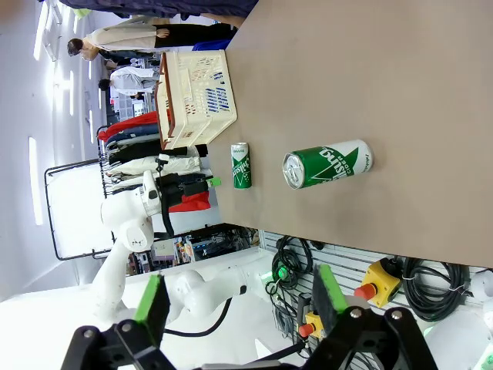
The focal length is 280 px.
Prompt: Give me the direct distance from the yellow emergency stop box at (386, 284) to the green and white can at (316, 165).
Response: 34.3 cm

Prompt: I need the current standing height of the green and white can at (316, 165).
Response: 13.6 cm

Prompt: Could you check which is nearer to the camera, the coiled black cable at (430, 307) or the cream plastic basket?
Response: the coiled black cable

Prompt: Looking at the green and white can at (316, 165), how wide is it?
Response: 4.7 cm

